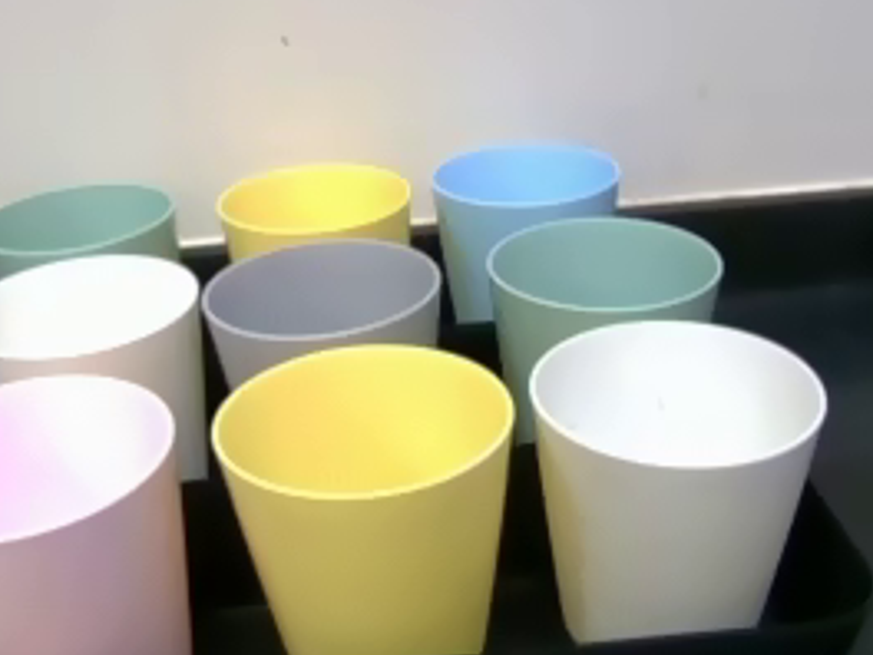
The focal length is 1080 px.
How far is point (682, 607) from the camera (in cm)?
27.1
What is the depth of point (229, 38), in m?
0.433
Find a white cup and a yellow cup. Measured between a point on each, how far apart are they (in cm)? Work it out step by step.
White cup: at (682, 405), depth ≈ 30.2 cm
Yellow cup: at (365, 428), depth ≈ 30.1 cm
Difference in the image plane ≈ 8.9 cm
Depth difference = 30.2 - 30.1 = 0.1 cm
Straight-line distance = √(difference in the image plane² + depth difference²) = √(8.9² + 0.1²) = 8.9 cm
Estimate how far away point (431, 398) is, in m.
0.294
